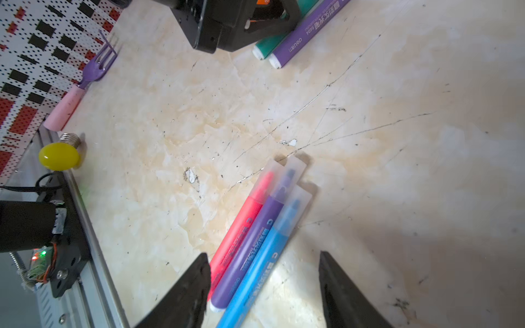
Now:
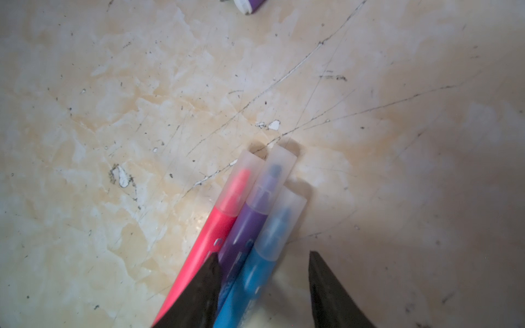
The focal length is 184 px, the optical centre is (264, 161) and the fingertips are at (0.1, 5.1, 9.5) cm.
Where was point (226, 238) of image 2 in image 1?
[255, 219]
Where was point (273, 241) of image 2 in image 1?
[286, 222]
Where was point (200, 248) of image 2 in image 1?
[236, 225]
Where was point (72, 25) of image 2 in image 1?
[170, 80]
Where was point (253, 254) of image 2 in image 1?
[273, 230]
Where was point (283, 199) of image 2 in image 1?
[295, 193]
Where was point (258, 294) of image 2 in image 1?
[275, 259]
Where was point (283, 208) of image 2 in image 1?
[294, 199]
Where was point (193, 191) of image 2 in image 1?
[235, 187]
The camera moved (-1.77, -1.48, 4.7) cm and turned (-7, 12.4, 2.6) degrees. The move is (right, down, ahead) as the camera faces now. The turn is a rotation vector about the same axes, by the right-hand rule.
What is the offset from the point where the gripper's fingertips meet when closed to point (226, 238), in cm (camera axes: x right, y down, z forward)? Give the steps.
In image 1: (255, 219)
Lens distortion: small
Corrected for the turn = (255, 219) rotated by (7, -12.4, -2.6) degrees = (217, 198)
Disparity in y = 198 - 238 = -40 px
Pixels from centre = 198 - 161 = 37 px
Depth = (focal length * move down - pixels from centre * move ahead) / disparity = (184 * (-1.48) - 37 * 4.7) / (-40) = (-272.32 - 173.9) / (-40) = -446.22 / (-40) = 11.2 cm
Right of the camera: about -2.3 cm
Down from the camera: about 4.4 cm
From the fingertips = (right, down, depth) - fingertips = (-2.3, 4.4, 11.2) - (0.1, 5.1, 9.5) = (-2.4, -0.7, 1.7) cm
Between the fingers? no
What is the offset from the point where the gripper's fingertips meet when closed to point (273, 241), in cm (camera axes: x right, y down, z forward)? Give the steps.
In image 1: (286, 222)
Lens distortion: small
Corrected for the turn = (286, 222) rotated by (7, -12.4, -2.6) degrees = (248, 198)
Disparity in y = 198 - 241 = -43 px
Pixels from centre = 198 - 161 = 37 px
Depth = (focal length * move down - pixels from centre * move ahead) / disparity = (184 * (-1.48) - 37 * 4.7) / (-43) = (-272.32 - 173.9) / (-43) = -446.22 / (-43) = 10.4 cm
Right of the camera: about 0.5 cm
Down from the camera: about 4.3 cm
From the fingertips = (right, down, depth) - fingertips = (0.5, 4.3, 10.4) - (0.1, 5.1, 9.5) = (0.4, -0.8, 0.9) cm
Between the fingers? maybe
